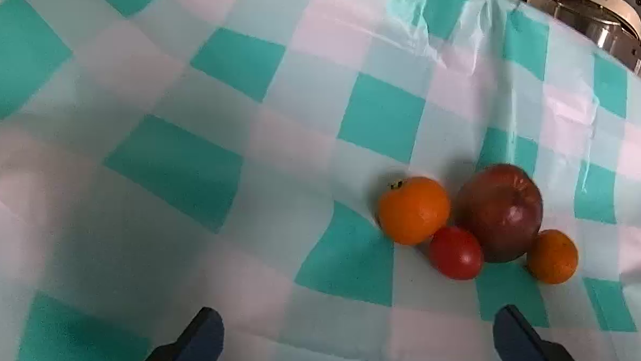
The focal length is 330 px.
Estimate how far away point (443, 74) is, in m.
0.239
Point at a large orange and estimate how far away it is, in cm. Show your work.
Position in the image: (412, 210)
Edge pixels: (383, 232), (445, 188)
Apparent span = √((445 - 383)² + (232 - 188)²) = 76 px
Actual span ≈ 4.7 cm
Distance from the camera = focal length · actual span / apparent span = 330 · 4.7 / 76 = 20.4 cm
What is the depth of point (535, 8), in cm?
22.0
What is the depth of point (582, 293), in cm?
21.7
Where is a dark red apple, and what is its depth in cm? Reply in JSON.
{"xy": [500, 211], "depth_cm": 19.4}
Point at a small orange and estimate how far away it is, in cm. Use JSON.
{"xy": [553, 255], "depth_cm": 20.1}
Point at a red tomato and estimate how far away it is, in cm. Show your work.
Position in the image: (456, 252)
Edge pixels: (443, 274), (470, 234)
Apparent span = √((470 - 443)² + (274 - 234)²) = 48 px
Actual span ≈ 2.9 cm
Distance from the camera = focal length · actual span / apparent span = 330 · 2.9 / 48 = 19.9 cm
